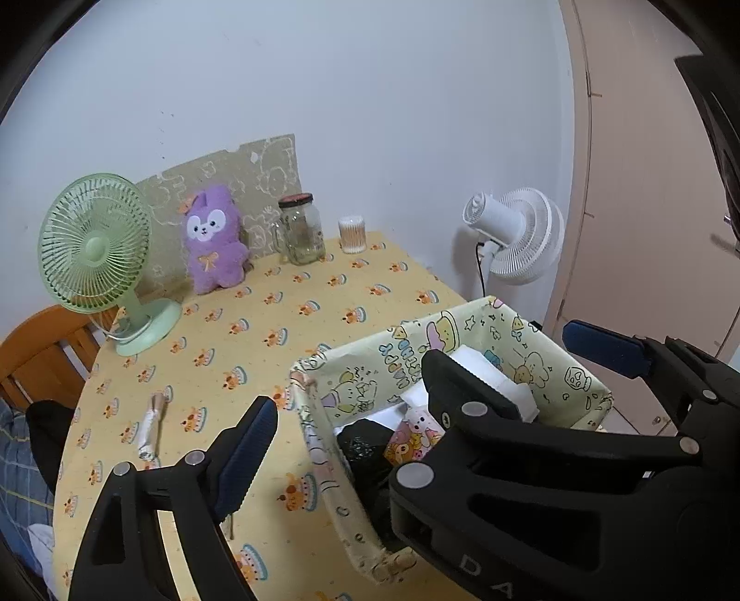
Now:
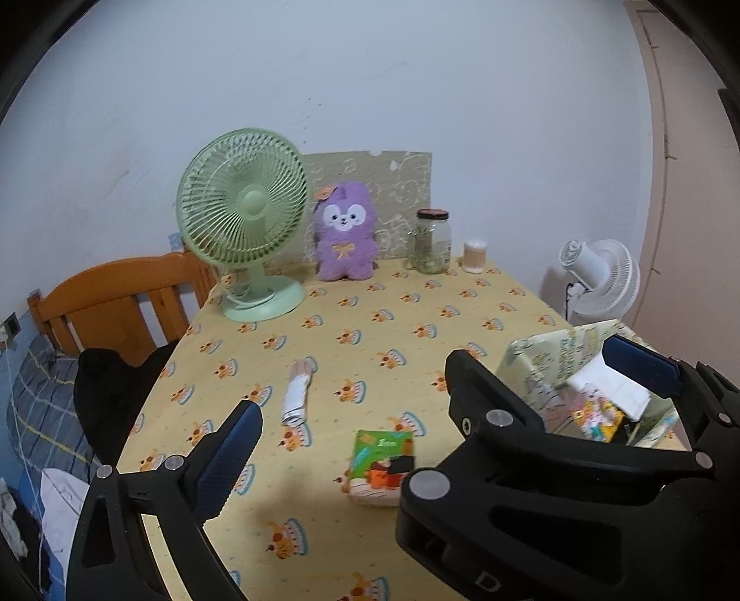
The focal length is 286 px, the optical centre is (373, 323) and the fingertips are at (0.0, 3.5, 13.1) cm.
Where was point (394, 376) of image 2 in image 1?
[232, 397]
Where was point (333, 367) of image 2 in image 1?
[184, 395]
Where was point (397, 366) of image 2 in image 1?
[237, 386]
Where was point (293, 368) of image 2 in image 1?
[152, 401]
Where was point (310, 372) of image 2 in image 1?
[163, 404]
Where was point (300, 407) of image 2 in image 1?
[146, 443]
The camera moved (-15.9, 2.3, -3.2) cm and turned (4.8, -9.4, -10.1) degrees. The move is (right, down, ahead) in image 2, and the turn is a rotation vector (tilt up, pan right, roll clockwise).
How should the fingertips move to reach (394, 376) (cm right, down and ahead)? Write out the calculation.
Match in image 1: (232, 397)
Lens distortion: too large to triangulate
Estimated depth ~ 35.5 cm
Right of the camera = (x - centre x) * depth / focal length = (394 - 373) * 35.5 / 286 = 2.6 cm
Down from the camera = (y - centre y) * depth / focal length = (376 - 323) * 35.5 / 286 = 6.6 cm
Offset = (right, down, depth) - fingertips = (2.6, 6.6, 35.5) - (0.0, 3.5, 13.1) = (2.6, 3.1, 22.4) cm
If I closed now, would that point be between the fingertips? no
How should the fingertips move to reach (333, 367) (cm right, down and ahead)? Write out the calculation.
Match in image 1: (184, 395)
Lens distortion: too large to triangulate
Estimated depth ~ 37.1 cm
Right of the camera = (x - centre x) * depth / focal length = (333 - 373) * 37.1 / 286 = -5.2 cm
Down from the camera = (y - centre y) * depth / focal length = (367 - 323) * 37.1 / 286 = 5.7 cm
Offset = (right, down, depth) - fingertips = (-5.2, 5.7, 37.1) - (0.0, 3.5, 13.1) = (-5.2, 2.2, 24.0) cm
If I closed now, would that point be between the fingertips? no
